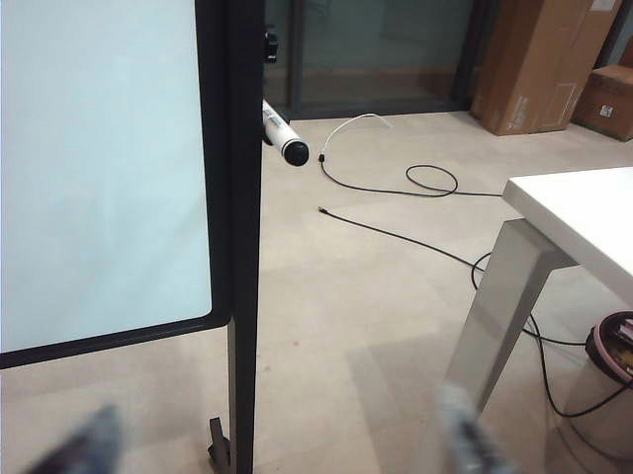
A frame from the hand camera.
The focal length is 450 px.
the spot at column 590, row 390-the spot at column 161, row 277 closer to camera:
The spot at column 161, row 277.
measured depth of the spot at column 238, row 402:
44.9 centimeters.
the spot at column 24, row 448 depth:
93.6 centimeters.
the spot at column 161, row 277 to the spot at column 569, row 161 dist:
257.6 centimeters.
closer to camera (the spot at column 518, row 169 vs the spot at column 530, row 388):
The spot at column 530, row 388.
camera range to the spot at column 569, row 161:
242.7 centimeters.
